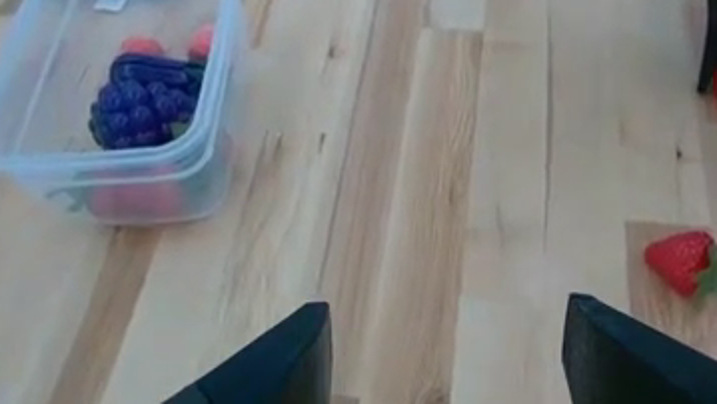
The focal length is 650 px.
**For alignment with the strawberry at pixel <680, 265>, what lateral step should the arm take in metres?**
Around 0.137 m to the right.

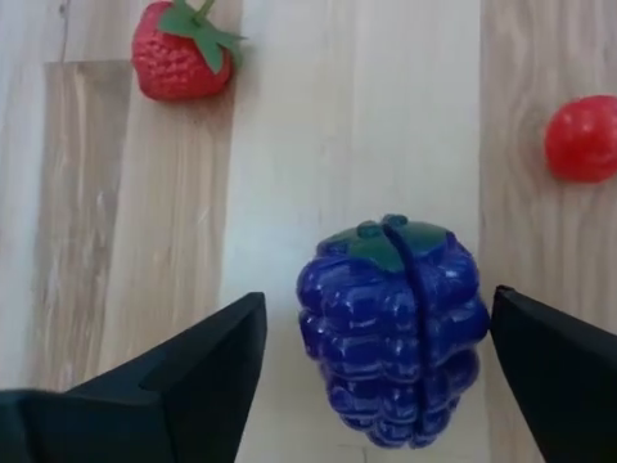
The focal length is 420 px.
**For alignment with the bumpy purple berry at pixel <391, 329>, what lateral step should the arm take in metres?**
Around 0.002 m to the right.

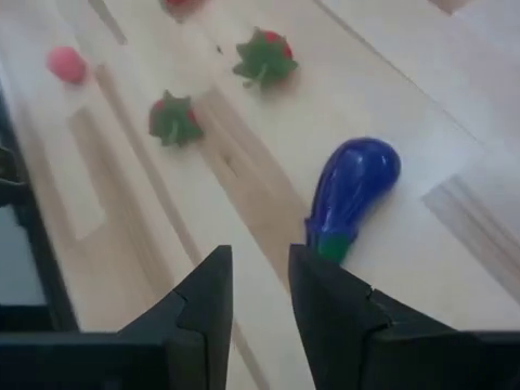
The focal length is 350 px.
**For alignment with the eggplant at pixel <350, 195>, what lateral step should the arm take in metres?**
Around 0.052 m to the right.

